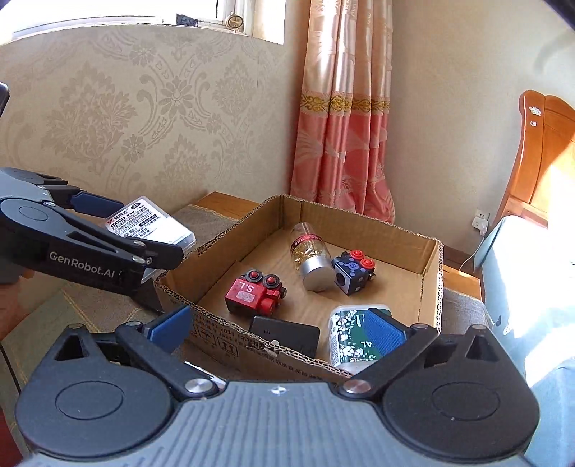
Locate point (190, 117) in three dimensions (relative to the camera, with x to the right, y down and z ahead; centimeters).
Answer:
(-16.9, -25.0, 45.7)

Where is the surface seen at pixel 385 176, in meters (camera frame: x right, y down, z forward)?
(0.567, -0.371, 1.298)

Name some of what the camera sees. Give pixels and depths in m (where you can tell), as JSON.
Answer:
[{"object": "dark blue block", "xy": [354, 272], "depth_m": 0.314}, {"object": "red toy block", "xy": [251, 293], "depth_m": 0.276}, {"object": "white-and-green bottle", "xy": [350, 338], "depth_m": 0.219}, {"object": "black timer", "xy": [285, 336], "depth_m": 0.243}, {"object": "box", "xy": [429, 272]}, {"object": "pink curtain", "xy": [341, 143], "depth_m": 0.833}]

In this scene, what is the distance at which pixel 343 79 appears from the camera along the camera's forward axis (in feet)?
2.25

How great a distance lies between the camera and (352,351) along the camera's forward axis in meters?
0.21

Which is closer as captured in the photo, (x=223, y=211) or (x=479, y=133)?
(x=223, y=211)

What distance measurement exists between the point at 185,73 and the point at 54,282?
42.0 centimetres

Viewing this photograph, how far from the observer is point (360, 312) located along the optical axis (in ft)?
0.79

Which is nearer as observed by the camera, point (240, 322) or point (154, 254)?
point (154, 254)

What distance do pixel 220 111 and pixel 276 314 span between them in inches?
17.86

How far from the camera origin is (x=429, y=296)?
27.3cm

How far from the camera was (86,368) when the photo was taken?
0.05 metres

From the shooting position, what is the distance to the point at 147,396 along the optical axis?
48mm

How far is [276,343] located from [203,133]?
46.6 centimetres

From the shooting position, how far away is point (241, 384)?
5.7cm

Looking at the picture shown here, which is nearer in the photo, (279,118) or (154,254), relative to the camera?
(154,254)

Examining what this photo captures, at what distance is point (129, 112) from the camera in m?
0.33
